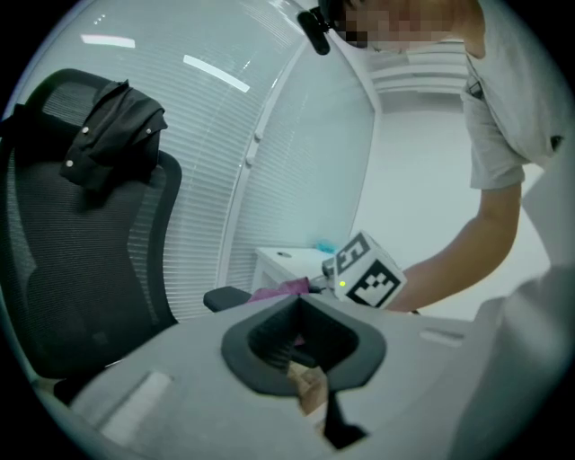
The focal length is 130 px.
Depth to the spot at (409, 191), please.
Roughly 41.2 inches.
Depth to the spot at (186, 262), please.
Roughly 16.5 inches.
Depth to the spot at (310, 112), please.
Roughly 24.4 inches.
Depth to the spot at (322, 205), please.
Roughly 34.9 inches.
